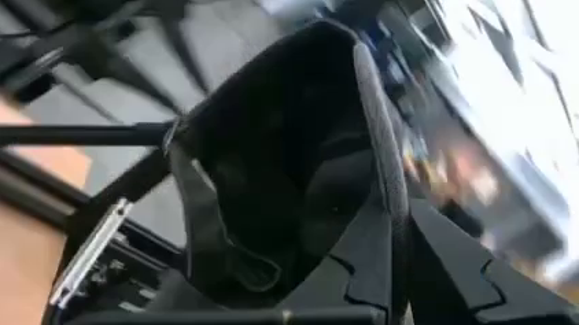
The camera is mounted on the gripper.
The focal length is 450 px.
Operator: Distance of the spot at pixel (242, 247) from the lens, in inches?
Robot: Approximately 7 inches.
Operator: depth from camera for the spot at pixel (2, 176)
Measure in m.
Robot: Approximately 0.66 meters.
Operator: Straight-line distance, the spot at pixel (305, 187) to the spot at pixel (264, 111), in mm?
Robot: Approximately 32 millimeters.
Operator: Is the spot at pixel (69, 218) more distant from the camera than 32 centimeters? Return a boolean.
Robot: True
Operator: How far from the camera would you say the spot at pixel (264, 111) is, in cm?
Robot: Approximately 17 centimeters.
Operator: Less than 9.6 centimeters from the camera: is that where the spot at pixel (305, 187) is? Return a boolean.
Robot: False
